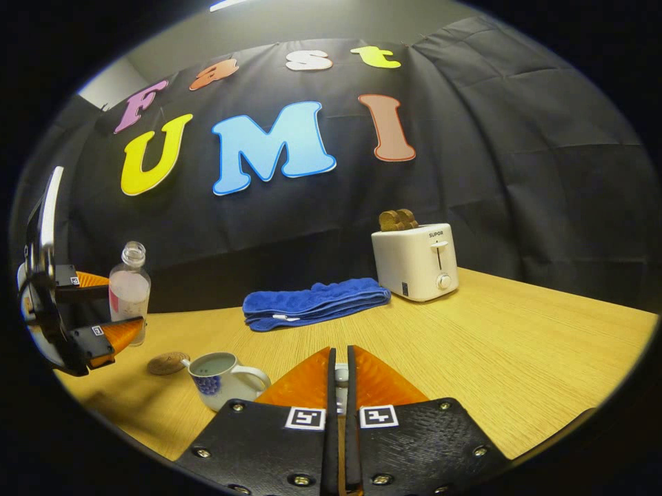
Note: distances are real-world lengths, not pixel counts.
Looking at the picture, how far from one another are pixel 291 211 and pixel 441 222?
50.6 centimetres

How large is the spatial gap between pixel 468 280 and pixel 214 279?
0.721m

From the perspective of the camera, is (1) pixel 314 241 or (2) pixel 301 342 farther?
(1) pixel 314 241

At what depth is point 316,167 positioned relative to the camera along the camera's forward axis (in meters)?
0.632

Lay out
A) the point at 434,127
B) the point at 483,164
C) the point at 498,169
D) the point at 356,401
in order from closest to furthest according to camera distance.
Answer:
the point at 356,401, the point at 498,169, the point at 483,164, the point at 434,127

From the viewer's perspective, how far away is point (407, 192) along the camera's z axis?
68.7 centimetres

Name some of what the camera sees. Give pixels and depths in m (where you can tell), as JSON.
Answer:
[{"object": "white toaster", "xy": [417, 262], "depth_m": 0.408}, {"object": "wooden table", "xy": [517, 372]}, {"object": "folded blue towel", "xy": [314, 303], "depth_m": 0.470}, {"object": "round brown coaster", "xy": [167, 363]}, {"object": "bottle", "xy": [129, 293]}, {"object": "small teapot lid", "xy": [340, 377]}]

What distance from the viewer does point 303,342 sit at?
0.342 metres

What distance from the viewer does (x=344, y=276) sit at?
66.6 cm

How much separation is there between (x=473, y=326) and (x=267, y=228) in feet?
1.897

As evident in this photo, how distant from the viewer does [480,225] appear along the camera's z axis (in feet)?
1.998

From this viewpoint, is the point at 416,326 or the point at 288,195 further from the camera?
the point at 288,195

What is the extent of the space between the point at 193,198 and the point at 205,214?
0.083 metres

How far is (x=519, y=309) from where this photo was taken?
0.811 ft

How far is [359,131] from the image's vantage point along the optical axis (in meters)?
0.657

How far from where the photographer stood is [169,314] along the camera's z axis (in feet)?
1.934

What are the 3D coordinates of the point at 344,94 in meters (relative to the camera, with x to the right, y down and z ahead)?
(0.043, -0.675, 0.658)

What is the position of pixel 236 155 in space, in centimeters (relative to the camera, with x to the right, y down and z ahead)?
(-30.8, -34.3, 61.7)
